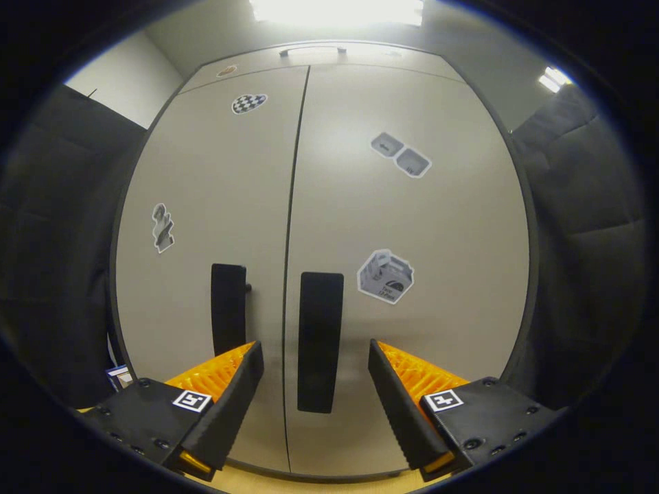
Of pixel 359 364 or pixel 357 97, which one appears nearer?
pixel 359 364

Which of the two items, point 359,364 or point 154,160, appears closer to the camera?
point 359,364

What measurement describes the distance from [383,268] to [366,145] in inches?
5.33

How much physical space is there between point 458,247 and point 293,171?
17.3cm

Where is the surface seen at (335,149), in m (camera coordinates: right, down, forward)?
(0.007, -0.107, 0.196)

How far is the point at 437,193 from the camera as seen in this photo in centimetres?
18.4

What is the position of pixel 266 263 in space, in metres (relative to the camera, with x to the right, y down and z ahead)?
(-0.055, 0.016, 0.186)

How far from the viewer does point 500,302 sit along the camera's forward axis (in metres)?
0.166

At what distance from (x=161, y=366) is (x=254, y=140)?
1.095ft

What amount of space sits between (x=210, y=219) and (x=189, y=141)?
14.0 cm

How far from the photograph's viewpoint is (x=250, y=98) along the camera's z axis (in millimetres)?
219

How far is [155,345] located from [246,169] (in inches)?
10.36

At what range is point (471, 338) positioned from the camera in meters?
0.164

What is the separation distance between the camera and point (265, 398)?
0.550 ft

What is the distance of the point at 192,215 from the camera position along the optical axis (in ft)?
0.649

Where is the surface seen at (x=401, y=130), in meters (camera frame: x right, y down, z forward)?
(0.079, -0.141, 0.196)

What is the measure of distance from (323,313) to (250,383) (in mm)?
76

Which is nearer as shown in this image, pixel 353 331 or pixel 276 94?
pixel 353 331

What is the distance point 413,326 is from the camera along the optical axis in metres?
0.171

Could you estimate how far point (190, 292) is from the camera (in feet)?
0.614

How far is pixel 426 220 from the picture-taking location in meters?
0.182
